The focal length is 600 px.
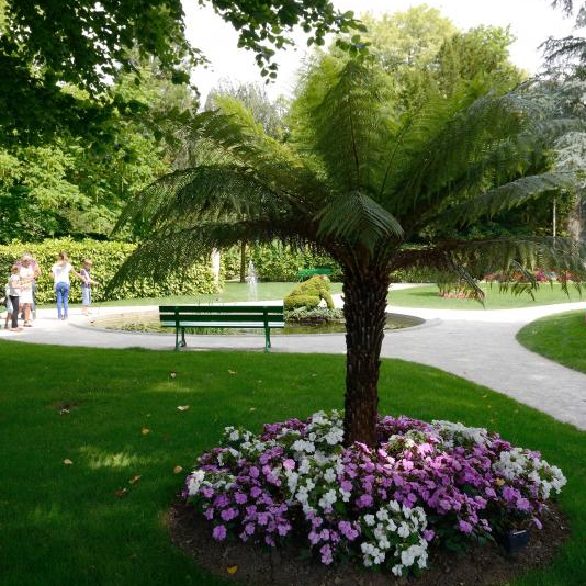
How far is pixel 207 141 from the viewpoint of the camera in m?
3.66

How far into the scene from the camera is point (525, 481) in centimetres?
379

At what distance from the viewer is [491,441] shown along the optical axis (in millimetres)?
4220

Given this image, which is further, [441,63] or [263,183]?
[441,63]

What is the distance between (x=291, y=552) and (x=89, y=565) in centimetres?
110

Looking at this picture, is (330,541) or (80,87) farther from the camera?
(80,87)

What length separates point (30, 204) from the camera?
25.1m

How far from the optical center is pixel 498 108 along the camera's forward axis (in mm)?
3231

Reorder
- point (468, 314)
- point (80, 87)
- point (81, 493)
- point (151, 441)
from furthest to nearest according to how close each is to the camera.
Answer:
point (468, 314) → point (80, 87) → point (151, 441) → point (81, 493)

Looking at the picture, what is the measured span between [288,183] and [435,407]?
3.47 meters

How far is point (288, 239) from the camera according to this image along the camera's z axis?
391 cm

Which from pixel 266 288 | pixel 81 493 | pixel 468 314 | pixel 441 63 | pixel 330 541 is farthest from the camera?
pixel 441 63

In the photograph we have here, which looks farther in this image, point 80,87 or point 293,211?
point 80,87

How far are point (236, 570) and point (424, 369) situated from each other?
5.59 meters

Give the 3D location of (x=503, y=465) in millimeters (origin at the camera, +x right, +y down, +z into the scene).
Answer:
(1352, 1111, 3870)

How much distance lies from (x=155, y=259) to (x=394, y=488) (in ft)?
6.60

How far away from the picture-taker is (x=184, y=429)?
18.0 ft

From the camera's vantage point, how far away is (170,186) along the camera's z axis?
3550mm

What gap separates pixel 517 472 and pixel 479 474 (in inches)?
10.3

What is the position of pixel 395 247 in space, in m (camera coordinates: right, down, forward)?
(0.63, -0.28, 3.65)

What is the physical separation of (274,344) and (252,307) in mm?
1525

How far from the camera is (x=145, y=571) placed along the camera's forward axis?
3.26 m

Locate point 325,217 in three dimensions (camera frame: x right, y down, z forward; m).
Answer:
(0.16, -0.37, 2.92)
